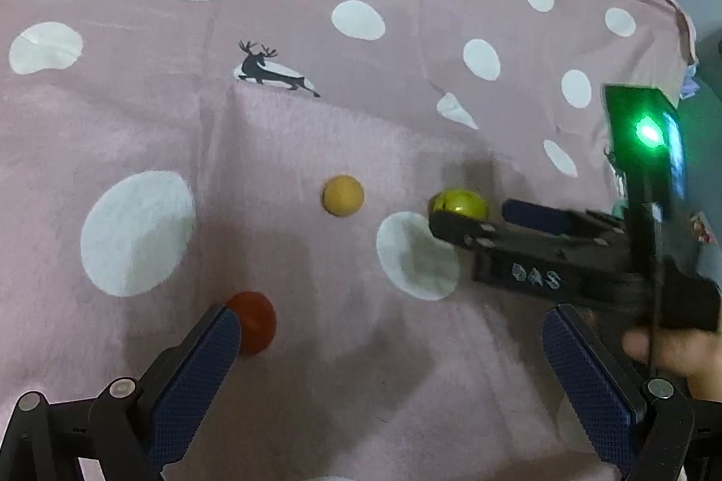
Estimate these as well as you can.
the tan round fruit @ (343, 195) is the destination; in depth from the camera, the red tomato @ (252, 321) goes farther
Vertical direction of the red tomato @ (252, 321) from the tan round fruit @ (343, 195) in the frame: down
For horizontal centring in the image, the red tomato @ (252, 321) has to move to the right.
